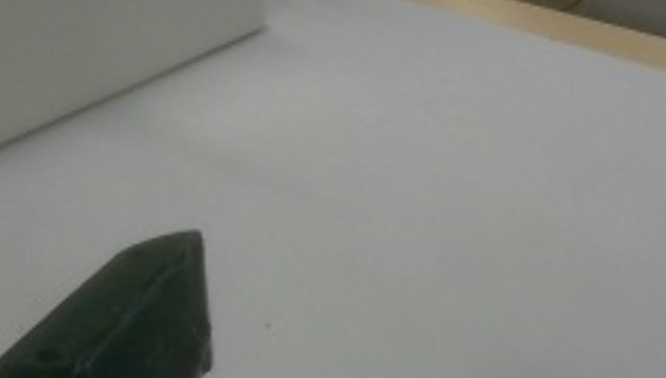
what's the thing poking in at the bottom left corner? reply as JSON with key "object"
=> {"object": "dark gripper fingertip"}
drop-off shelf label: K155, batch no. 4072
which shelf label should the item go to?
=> K155
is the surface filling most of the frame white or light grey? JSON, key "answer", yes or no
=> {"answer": "yes"}
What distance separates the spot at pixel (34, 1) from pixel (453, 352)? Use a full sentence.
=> The estimated distance from pixel (453, 352) to the spot at pixel (34, 1) is 28 cm.
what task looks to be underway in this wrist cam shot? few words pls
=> unclear, nothing being grasped
